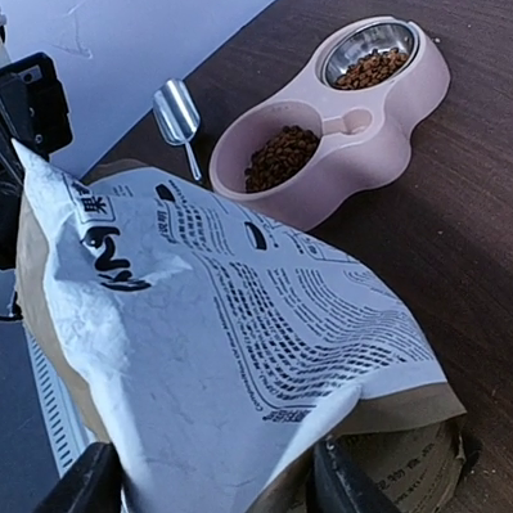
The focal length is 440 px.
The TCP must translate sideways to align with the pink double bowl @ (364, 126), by 0.148 meters to the right.
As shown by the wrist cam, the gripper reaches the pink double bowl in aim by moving up.
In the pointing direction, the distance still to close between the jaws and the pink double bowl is 0.337 meters.
